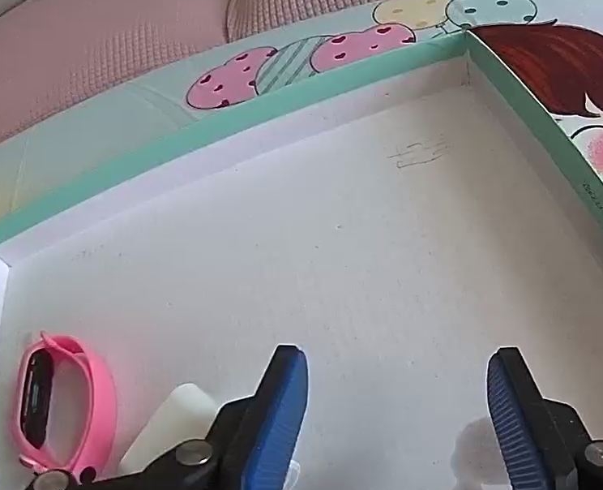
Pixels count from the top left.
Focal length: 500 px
I want the one farther from the camera, the spot at (563, 393) or the spot at (539, 268). Format: JSON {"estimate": "spot at (539, 268)"}
I want the one farther from the camera, the spot at (293, 156) or the spot at (169, 79). Format: JSON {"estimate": "spot at (169, 79)"}
I want the one farther from the camera, the spot at (311, 50) or the spot at (595, 172). Format: JSON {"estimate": "spot at (311, 50)"}
If I'm looking through this camera, how far away is the spot at (364, 363), in centimeters? Format: JSON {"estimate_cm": 16.5}
